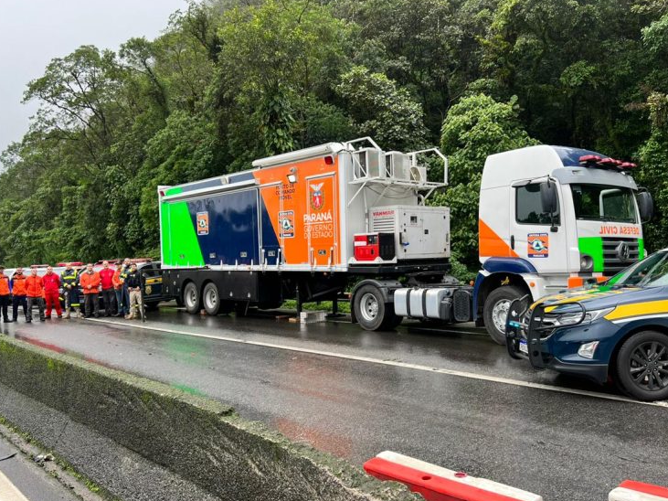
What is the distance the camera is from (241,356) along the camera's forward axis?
9.64m

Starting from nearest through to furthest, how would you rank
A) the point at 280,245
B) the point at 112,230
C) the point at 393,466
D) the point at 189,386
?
the point at 393,466 → the point at 189,386 → the point at 280,245 → the point at 112,230

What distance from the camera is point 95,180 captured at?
1410 inches

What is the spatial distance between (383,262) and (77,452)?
7.35 meters

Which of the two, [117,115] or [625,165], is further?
[117,115]

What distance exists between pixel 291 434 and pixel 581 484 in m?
2.53

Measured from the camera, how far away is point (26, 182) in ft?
187

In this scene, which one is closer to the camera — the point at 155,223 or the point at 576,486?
the point at 576,486

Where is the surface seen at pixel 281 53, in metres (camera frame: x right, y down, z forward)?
(-1.86, -7.04, 20.70)

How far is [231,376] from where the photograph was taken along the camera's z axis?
26.6 ft

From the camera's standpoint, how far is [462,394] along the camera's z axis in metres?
6.45

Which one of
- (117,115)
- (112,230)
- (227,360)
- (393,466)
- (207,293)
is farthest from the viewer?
(117,115)

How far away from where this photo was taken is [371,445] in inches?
195

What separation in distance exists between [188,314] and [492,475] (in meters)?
14.4

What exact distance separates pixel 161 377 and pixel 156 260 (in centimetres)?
1967

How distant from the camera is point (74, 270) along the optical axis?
63.9 feet

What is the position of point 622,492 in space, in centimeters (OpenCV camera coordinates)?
(140, 117, 278)

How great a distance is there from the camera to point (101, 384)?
5.21 m

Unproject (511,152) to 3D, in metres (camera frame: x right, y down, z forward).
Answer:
(2.83, -1.57, 9.17)

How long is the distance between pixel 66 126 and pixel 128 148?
8823mm

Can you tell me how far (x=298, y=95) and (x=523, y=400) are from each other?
64.6 feet

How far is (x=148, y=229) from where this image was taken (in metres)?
28.5

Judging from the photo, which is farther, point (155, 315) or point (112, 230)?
point (112, 230)
